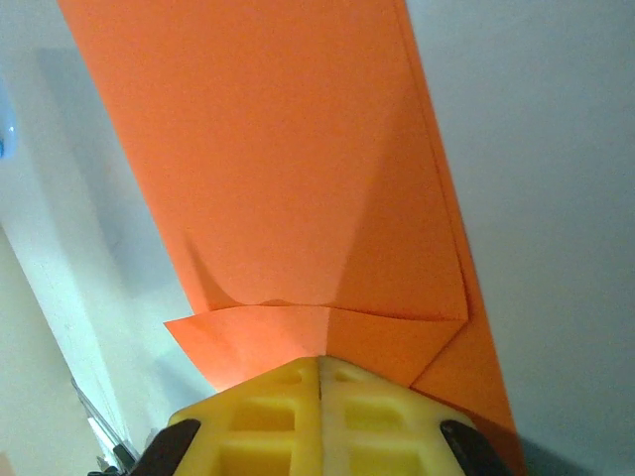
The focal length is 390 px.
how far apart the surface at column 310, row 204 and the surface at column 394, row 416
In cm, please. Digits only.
4.3
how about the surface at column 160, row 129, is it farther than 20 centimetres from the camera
no
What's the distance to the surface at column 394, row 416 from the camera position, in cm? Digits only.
7.1
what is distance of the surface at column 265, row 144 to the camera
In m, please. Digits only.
0.079
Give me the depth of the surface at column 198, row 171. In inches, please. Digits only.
3.9
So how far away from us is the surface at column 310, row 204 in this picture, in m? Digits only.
0.076
